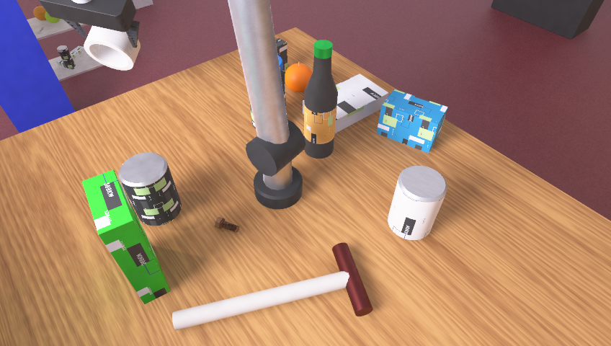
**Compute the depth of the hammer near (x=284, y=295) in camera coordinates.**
Roughly 0.571 m.

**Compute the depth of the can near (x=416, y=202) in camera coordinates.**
Roughly 0.589 m.

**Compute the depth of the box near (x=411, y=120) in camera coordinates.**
Roughly 0.775 m.

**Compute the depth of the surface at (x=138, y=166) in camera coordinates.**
Roughly 0.623 m.

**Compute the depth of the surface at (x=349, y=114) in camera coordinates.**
Roughly 0.834 m.

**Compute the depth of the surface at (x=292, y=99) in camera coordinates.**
Roughly 0.921 m.

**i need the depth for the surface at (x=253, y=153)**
Roughly 0.634 m.

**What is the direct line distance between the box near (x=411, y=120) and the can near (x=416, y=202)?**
Roughly 0.239 m.

